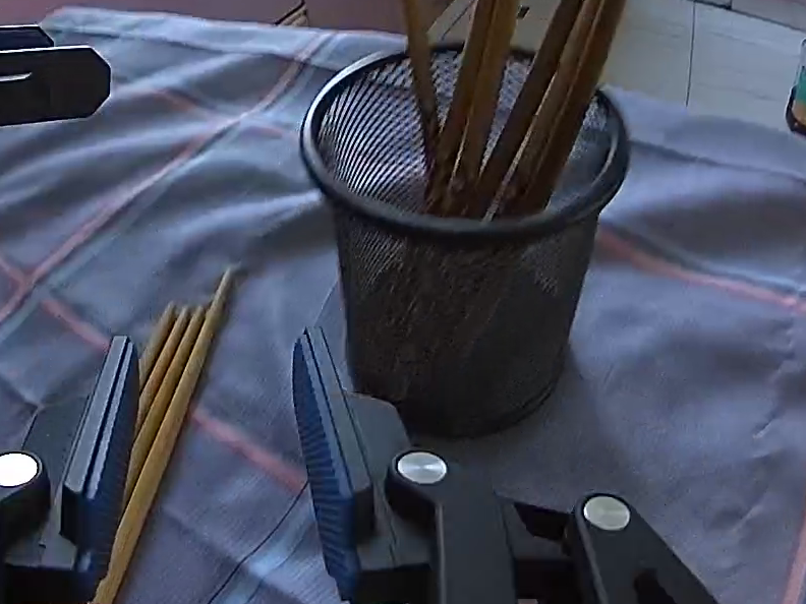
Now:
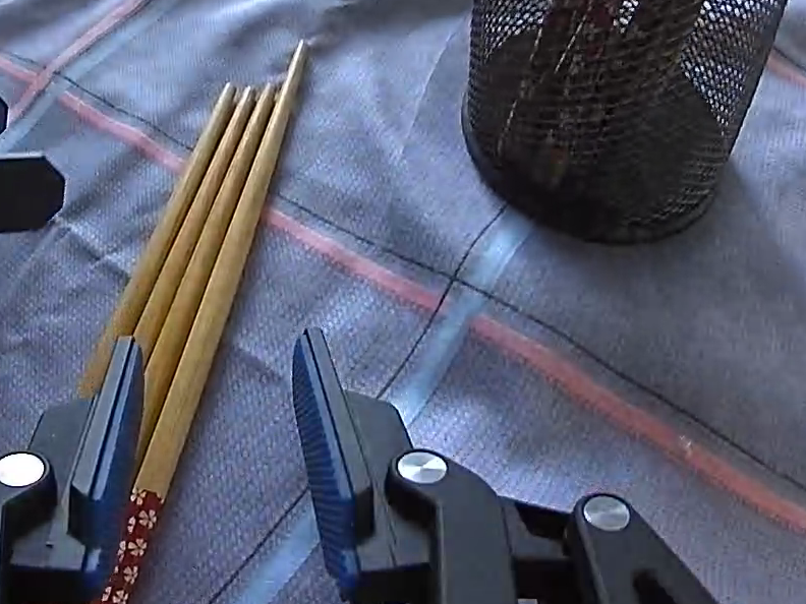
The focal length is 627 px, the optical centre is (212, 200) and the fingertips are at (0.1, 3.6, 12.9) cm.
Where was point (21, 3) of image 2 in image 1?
[10, 206]
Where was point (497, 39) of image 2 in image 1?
[362, 276]
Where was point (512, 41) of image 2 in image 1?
[373, 278]
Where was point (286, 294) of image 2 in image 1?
[201, 471]
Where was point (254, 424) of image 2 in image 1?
[172, 564]
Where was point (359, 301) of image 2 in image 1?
[251, 479]
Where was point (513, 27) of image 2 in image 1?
[375, 266]
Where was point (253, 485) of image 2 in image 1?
[170, 603]
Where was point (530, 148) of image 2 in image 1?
[384, 368]
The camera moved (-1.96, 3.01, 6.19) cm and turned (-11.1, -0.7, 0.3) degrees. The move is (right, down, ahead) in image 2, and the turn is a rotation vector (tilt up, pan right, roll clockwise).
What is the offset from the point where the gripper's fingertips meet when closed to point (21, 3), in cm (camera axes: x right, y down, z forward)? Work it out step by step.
Match in image 1: (10, 206)
Lens distortion: too large to triangulate
Depth by eye ~ 27.5 cm
Right of the camera ~ -9.0 cm
Down from the camera ~ -9.3 cm
Offset = (right, down, depth) - fingertips = (-9.0, -9.3, 27.5) - (0.1, 3.6, 12.9) = (-9.1, -12.9, 14.6) cm
Between the fingers? no
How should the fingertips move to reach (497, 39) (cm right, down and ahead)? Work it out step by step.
Match in image 1: (362, 276)
Lens distortion: too large to triangulate
Depth by eye ~ 13.0 cm
Right of the camera ~ 6.5 cm
Down from the camera ~ -3.7 cm
Offset = (right, down, depth) - fingertips = (6.5, -3.7, 13.0) - (0.1, 3.6, 12.9) = (6.4, -7.3, 0.1) cm
Between the fingers? no
